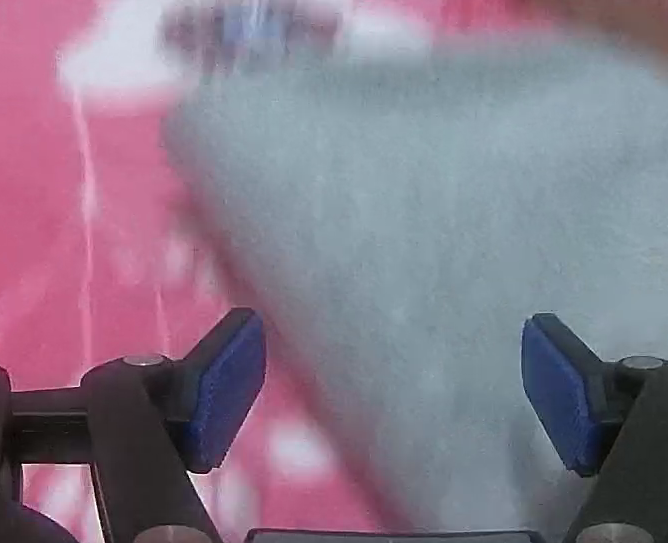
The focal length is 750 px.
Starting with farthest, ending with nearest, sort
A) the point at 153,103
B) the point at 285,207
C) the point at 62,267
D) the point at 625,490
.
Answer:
the point at 153,103 → the point at 62,267 → the point at 285,207 → the point at 625,490

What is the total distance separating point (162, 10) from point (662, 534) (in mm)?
487

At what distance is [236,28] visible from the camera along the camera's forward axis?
1.526 feet

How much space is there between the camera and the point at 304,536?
0.07 metres

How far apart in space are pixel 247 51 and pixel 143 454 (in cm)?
38.5

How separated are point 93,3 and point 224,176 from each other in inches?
12.97

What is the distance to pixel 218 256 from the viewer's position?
10.62 inches

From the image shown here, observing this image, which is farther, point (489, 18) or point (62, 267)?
point (489, 18)

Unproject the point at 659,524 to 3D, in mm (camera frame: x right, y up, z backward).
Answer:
(31, -26, -66)

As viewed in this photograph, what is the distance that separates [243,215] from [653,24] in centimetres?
40.0

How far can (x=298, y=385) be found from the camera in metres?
0.22

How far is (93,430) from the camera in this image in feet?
0.29

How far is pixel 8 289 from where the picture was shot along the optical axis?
0.800 feet

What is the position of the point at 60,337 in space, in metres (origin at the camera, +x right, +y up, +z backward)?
(-0.087, -0.023, -0.228)

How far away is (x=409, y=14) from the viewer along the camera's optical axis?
0.52 meters

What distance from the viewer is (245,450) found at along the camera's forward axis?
0.652 feet

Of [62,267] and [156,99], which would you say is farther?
[156,99]

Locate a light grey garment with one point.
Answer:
[492, 215]
